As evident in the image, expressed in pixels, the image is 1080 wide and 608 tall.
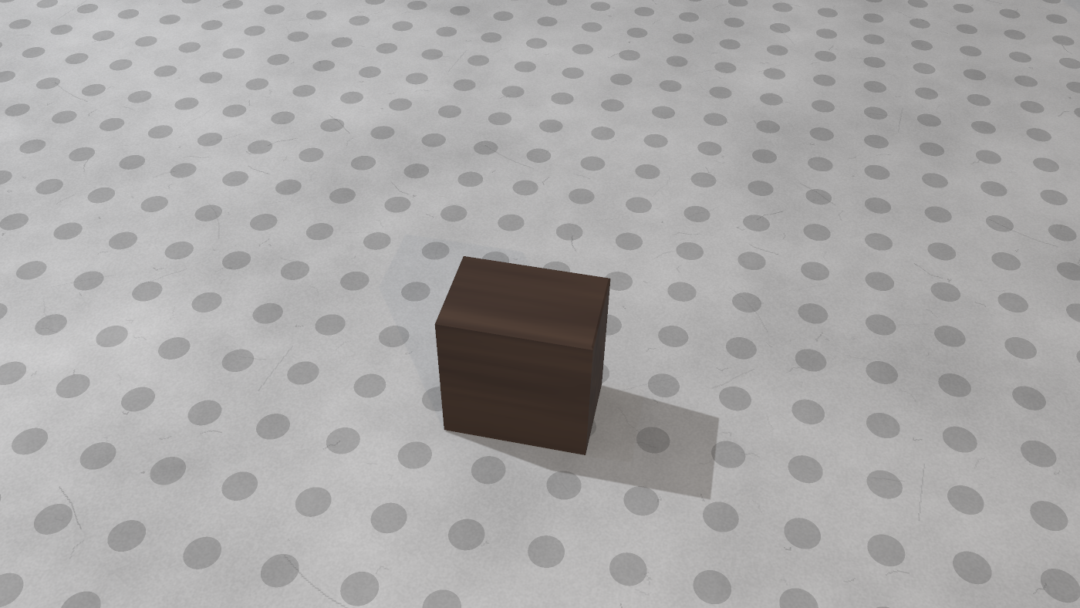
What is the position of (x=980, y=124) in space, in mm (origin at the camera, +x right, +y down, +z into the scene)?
(183, -75, 405)

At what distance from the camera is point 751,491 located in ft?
0.886

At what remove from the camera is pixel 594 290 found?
10.37 inches

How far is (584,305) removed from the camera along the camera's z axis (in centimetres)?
25.9

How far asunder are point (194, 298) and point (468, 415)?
11.0 centimetres

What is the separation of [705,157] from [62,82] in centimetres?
27.7

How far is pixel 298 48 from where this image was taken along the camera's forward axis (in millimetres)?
445

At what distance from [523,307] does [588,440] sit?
0.155 feet

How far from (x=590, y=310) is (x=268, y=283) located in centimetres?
12.8

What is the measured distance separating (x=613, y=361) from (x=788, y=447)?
0.194 feet

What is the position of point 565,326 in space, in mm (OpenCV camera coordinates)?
(7, 6, 253)

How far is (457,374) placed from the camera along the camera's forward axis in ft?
0.872

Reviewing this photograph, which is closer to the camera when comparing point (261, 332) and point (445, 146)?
point (261, 332)

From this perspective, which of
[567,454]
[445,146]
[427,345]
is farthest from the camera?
[445,146]

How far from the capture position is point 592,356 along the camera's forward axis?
249 millimetres

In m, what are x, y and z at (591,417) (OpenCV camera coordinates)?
(0.015, 0.032, 0.277)

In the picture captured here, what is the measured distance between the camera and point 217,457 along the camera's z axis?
27.6 cm

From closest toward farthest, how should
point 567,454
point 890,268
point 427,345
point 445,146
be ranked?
point 567,454, point 427,345, point 890,268, point 445,146

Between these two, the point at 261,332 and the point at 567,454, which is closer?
the point at 567,454

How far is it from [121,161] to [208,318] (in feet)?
0.336

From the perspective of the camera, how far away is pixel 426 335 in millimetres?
313

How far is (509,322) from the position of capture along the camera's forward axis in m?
0.254

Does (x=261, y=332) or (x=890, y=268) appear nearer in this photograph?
(x=261, y=332)
